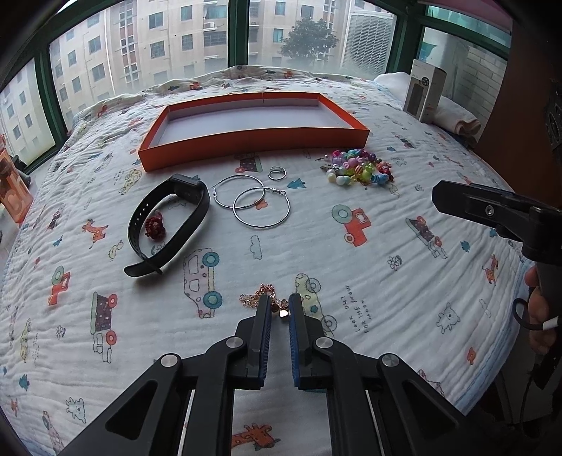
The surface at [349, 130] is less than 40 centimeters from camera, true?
Yes
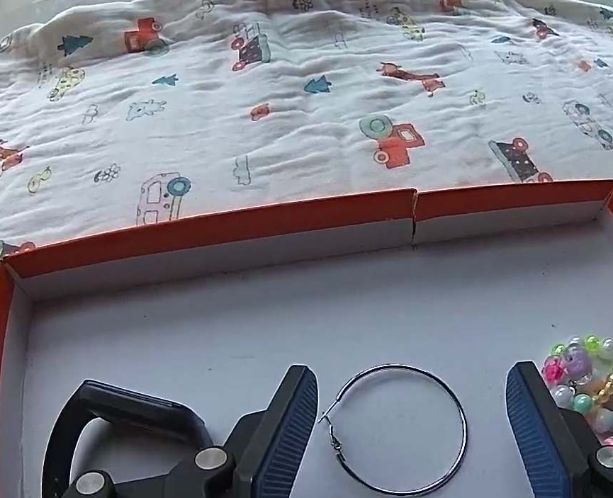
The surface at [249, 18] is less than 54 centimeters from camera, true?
Yes
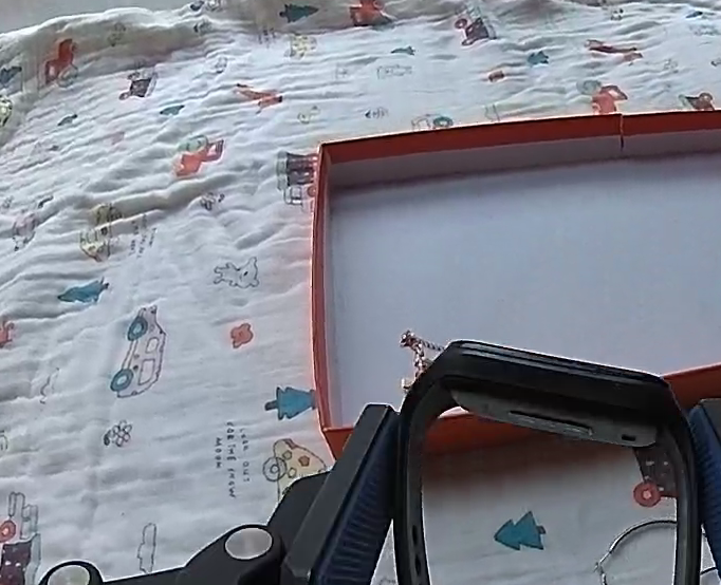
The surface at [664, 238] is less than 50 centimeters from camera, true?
Yes
